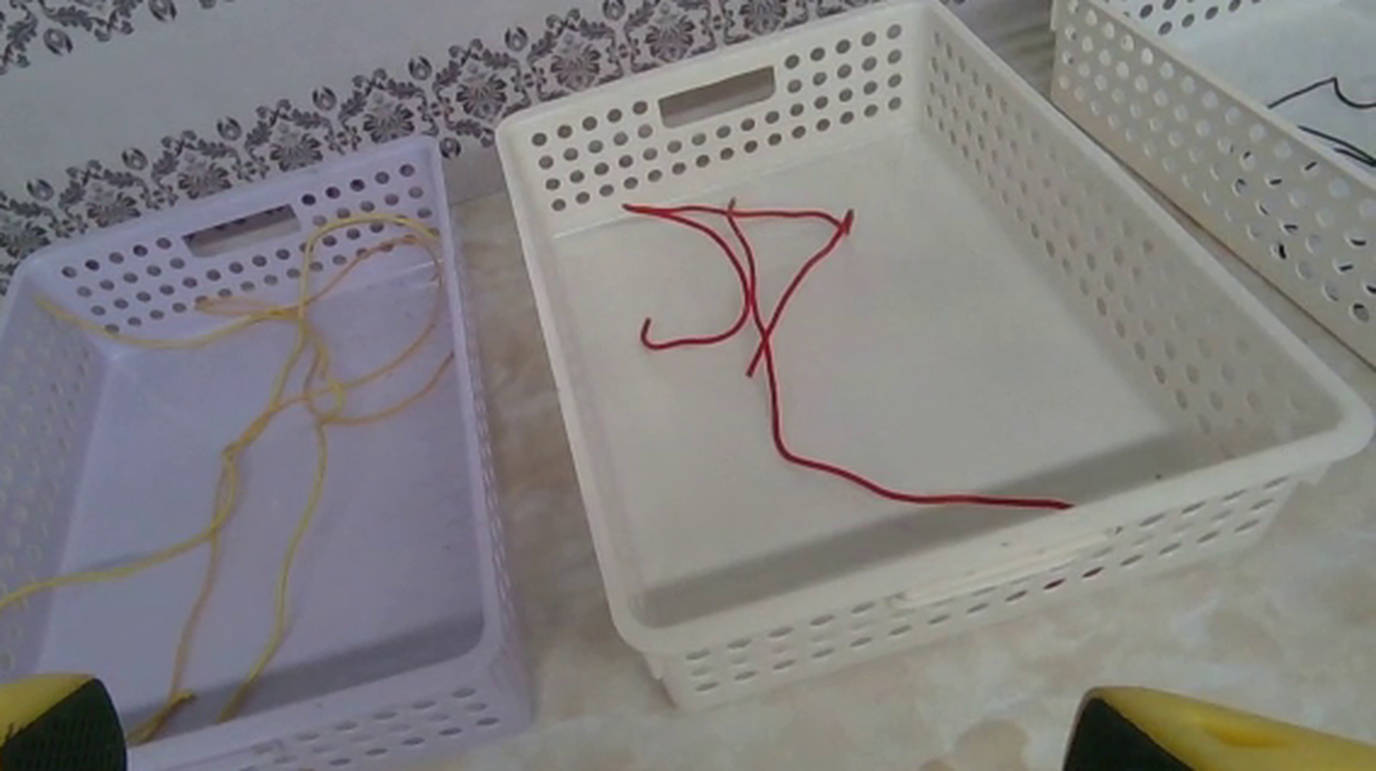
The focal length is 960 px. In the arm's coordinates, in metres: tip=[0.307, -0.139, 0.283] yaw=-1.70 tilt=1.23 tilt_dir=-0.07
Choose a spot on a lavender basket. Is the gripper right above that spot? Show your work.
Lavender basket: pixel (491, 568)
Going straight down, the gripper lands: below the image
Offset right in the image ≈ -0.069 m
Offset up in the image ≈ 0.145 m
Image right, in the arm's axes = (cos(yaw), sin(yaw)) = (cos(-1.70), sin(-1.70)) = (-0.129, -0.992)
Image up, in the arm's axes = (-sin(yaw), cos(yaw)) = (0.992, -0.129)
Move = offset right * image right + offset up * image up = -0.069 * (-0.129, -0.992) + 0.145 * (0.992, -0.129) = (0.153, 0.050) m
Target = tip + move = (0.307, -0.139) + (0.153, 0.050) = (0.460, -0.089) m
Distance to move = sqrt(0.153^2 + 0.050^2) = 0.161 m
Lined up (within 0.02 m)? 0.161 >= 0.02, so no
